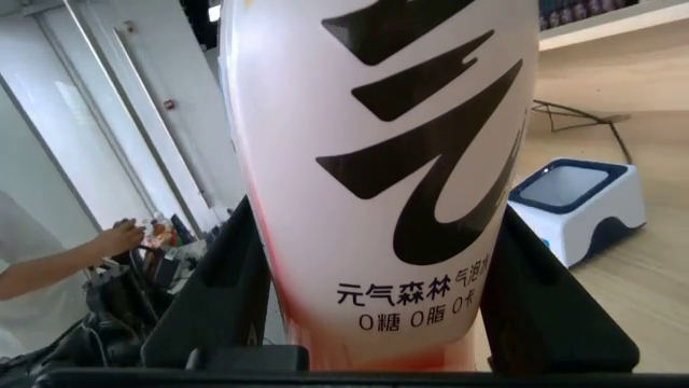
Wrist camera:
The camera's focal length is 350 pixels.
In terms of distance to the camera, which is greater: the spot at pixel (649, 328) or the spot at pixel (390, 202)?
The spot at pixel (649, 328).

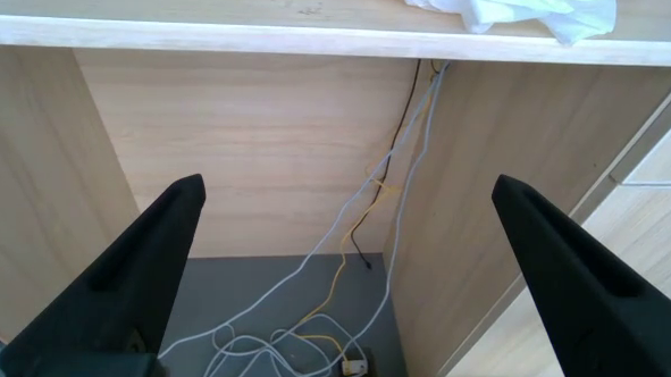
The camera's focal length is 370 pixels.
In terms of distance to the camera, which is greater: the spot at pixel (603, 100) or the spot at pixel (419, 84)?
The spot at pixel (419, 84).

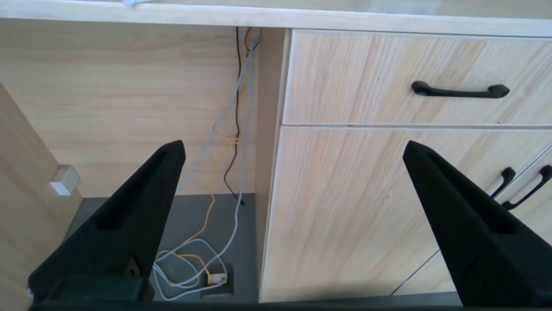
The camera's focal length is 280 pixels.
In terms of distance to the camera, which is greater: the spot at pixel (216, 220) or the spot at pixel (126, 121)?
The spot at pixel (216, 220).

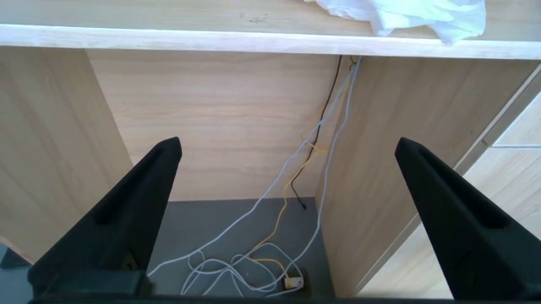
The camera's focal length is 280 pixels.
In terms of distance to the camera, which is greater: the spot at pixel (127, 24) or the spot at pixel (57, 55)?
The spot at pixel (57, 55).

